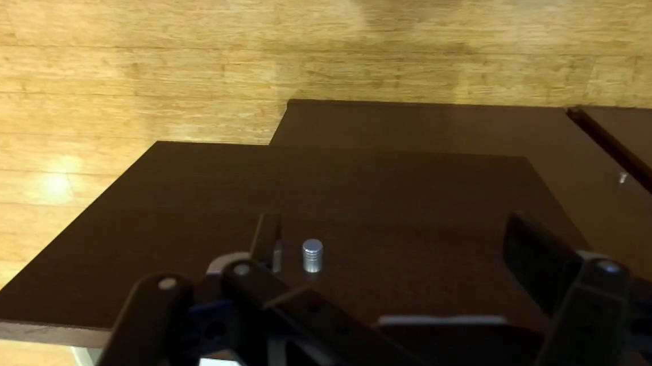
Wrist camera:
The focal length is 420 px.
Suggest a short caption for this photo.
Gripper above a small metallic cylinder on a dark table
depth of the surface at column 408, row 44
1042 mm
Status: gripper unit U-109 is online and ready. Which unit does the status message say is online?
U-109
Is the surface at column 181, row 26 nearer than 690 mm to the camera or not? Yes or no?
no
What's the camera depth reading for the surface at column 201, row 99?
1169 mm
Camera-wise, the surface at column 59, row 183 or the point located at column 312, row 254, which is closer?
the point located at column 312, row 254
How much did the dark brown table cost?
The photo can't show what the table cost.
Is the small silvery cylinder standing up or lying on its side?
It is standing upright on the dark surface.
